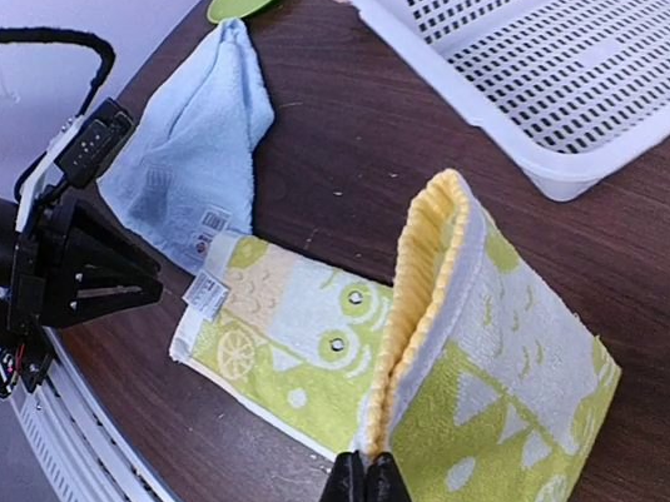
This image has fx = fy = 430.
Please tell me whether the point at [137, 173] or the pale blue towel located at [190, 144] is farther from the camera. Answer: the point at [137, 173]
Can you tell me whether the point at [335, 348] or the point at [455, 416] is closer to the camera? Answer: the point at [455, 416]
Looking at this photo, what's the depth of the point at [23, 296]? (in millimeters) Answer: about 198 mm
